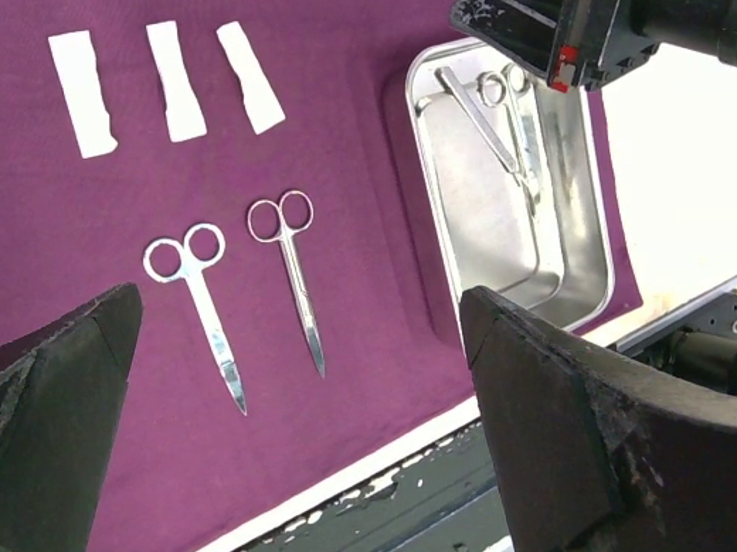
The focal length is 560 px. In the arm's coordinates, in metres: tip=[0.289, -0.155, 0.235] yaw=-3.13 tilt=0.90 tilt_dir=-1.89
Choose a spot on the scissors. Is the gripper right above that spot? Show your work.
Scissors: at (192, 268)
Spot straight below the gripper: (177, 248)
Gap right in the picture: about 0.010 m
Gap up in the picture: about -0.013 m
Picture right, in the arm's axes = (cos(yaw), sin(yaw)) = (cos(-3.13), sin(-3.13)) = (-1.000, -0.012)
Picture up, in the arm's axes = (-sin(yaw), cos(yaw)) = (0.012, -1.000)
Move = gap right * picture right + gap up * picture up = 0.010 * (-1.000, -0.012) + (-0.013) * (0.012, -1.000) = (-0.010, 0.013) m
Goal = tip + move = (0.289, -0.155) + (-0.010, 0.013) = (0.279, -0.142) m
Distance to move = sqrt((-0.010)^2 + 0.013^2) = 0.016 m
Lined up (within 0.02 m)? 0.016 < 0.02, so yes
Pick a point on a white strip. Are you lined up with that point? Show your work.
White strip: at (71, 48)
Spot straight below the gripper: (177, 248)
Gap right in the picture: about -0.062 m
Gap up in the picture: about 0.118 m
Picture right, in the arm's axes = (cos(yaw), sin(yaw)) = (cos(-3.13), sin(-3.13)) = (-1.000, -0.012)
Picture up, in the arm's axes = (-sin(yaw), cos(yaw)) = (0.012, -1.000)
Move = gap right * picture right + gap up * picture up = -0.062 * (-1.000, -0.012) + 0.118 * (0.012, -1.000) = (0.063, -0.117) m
Goal = tip + move = (0.289, -0.155) + (0.063, -0.117) = (0.352, -0.272) m
Distance to move = sqrt(0.063^2 + (-0.117)^2) = 0.133 m
Lined up (within 0.02 m)? 0.133 >= 0.02, so no
